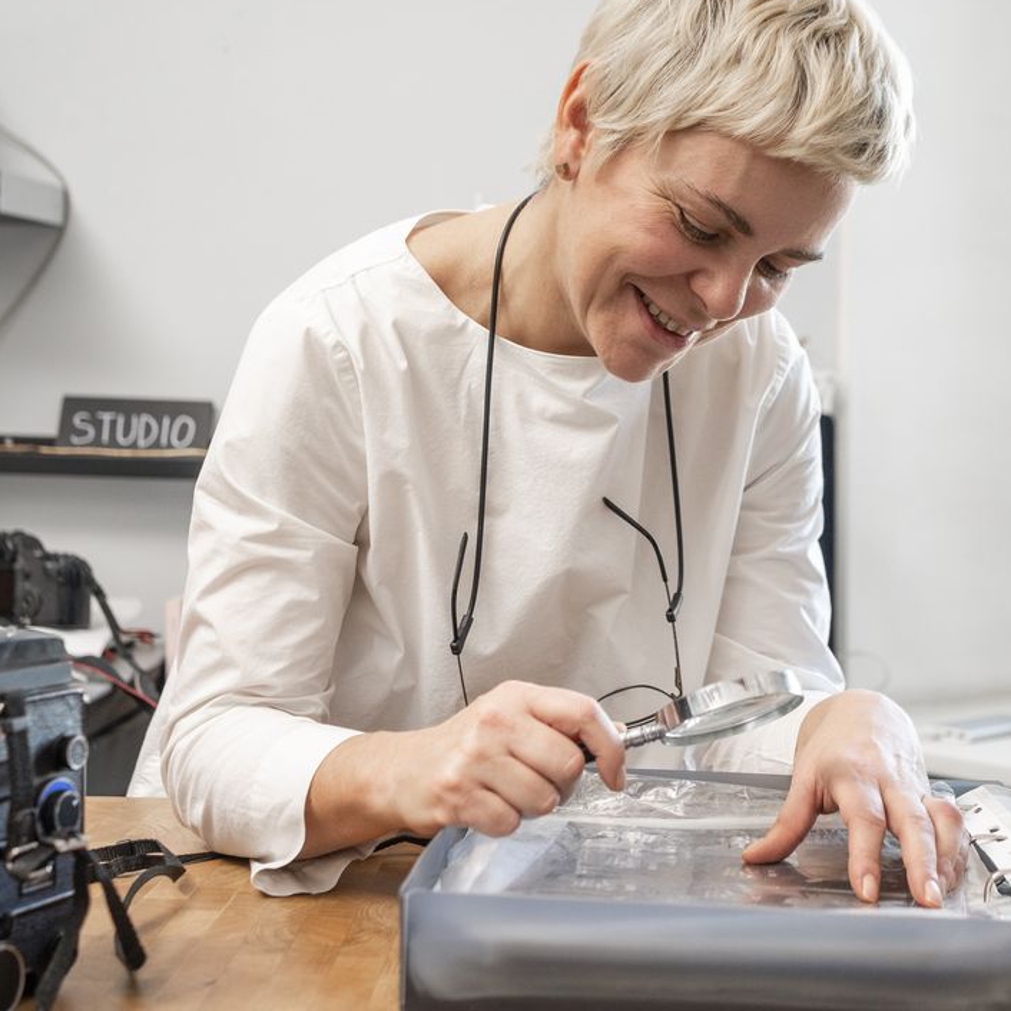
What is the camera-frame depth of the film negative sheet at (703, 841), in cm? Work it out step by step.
Opposite edges: (447, 854), (906, 874)
Physical span parallel to the image plane ~ 23.5 cm
Span in pixels = sqrt((906 - 447)**2 + (874 - 854)**2) = 459 px
Focal length ~ 1440 px
Distance = focal length * physical span / span in pixels = 1440 * 23.5 / 459 = 73.7 cm
